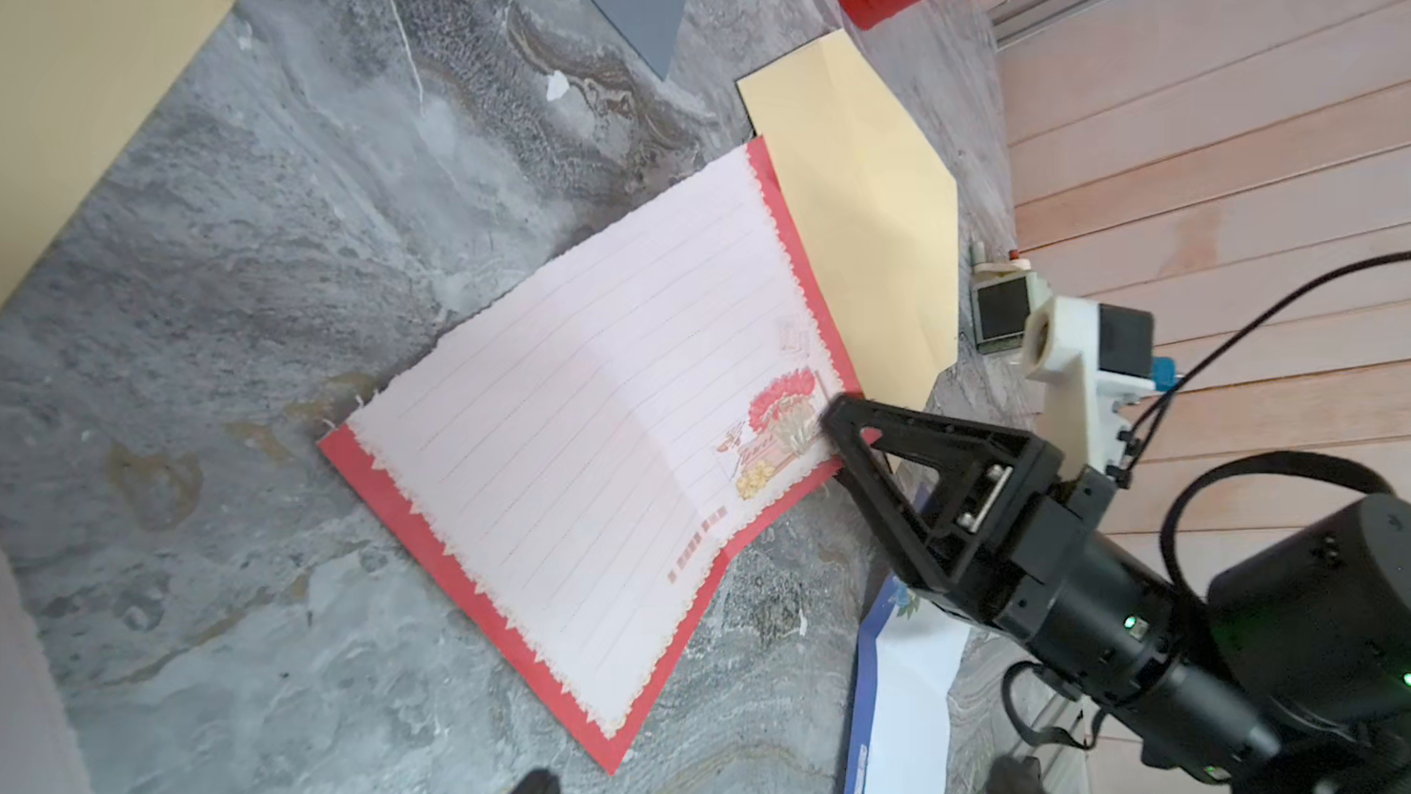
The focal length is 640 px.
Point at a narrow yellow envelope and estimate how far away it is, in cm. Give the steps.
Position in the image: (866, 181)
Edge pixels: (809, 43), (942, 369)
Apparent span = √((942 - 809)² + (369 - 43)²) = 352 px
Actual span ≈ 21.4 cm
Distance from the camera = focal length · actual span / apparent span = 640 · 21.4 / 352 = 38.9 cm
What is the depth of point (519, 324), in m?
0.190
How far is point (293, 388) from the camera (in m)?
0.143
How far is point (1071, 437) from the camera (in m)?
0.267
